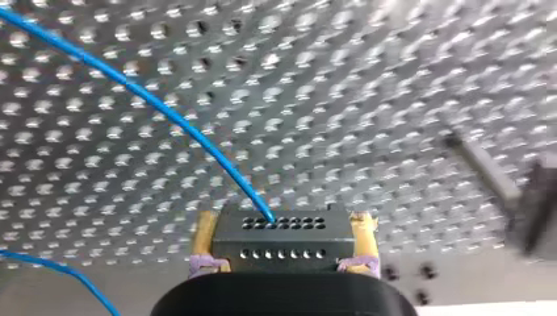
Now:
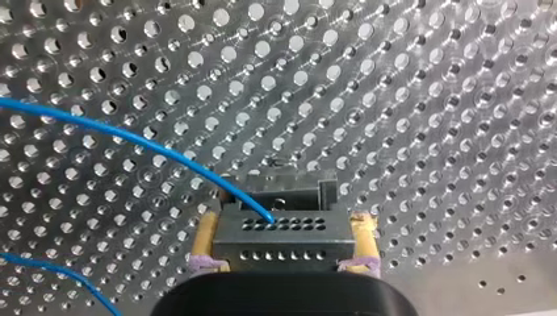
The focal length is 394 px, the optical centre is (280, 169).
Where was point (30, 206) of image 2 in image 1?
[184, 155]
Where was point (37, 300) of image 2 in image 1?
[163, 251]
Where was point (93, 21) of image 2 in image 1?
out of view
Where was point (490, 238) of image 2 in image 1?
out of view
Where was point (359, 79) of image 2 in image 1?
out of view
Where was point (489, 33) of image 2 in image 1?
out of view
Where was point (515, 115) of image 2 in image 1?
out of view
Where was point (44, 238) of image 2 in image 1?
[190, 190]
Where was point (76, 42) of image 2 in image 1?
out of view
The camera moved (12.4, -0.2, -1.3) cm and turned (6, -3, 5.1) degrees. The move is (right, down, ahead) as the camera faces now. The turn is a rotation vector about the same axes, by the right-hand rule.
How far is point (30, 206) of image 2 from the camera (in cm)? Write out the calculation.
Match in image 1: (184, 155)
Lens distortion: small
With the camera's turn undone = (184, 155) rotated by (-6, 3, -5.1) degrees = (206, 204)
Shift in x = 206 - 30 = 176 px
Pixels from centre = 206 - 280 = -74 px
Depth = (focal length * move right - pixels from centre * move ahead) / shift = (394 * 12.4 - (-74) * (-1.3)) / 176 = (4885.6 - 96.2) / 176 = 4789.4 / 176 = 27.2 cm
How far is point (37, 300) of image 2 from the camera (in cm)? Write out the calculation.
Match in image 1: (163, 251)
Lens distortion: small
With the camera's turn undone = (163, 251) rotated by (-6, 3, -5.1) degrees = (192, 303)
Shift in x = 192 - 37 = 155 px
Pixels from centre = 192 - 280 = -88 px
Depth = (focal length * move right - pixels from centre * move ahead) / shift = (394 * 12.4 - (-88) * (-1.3)) / 155 = (4885.6 - 114.4) / 155 = 4771.2 / 155 = 30.8 cm
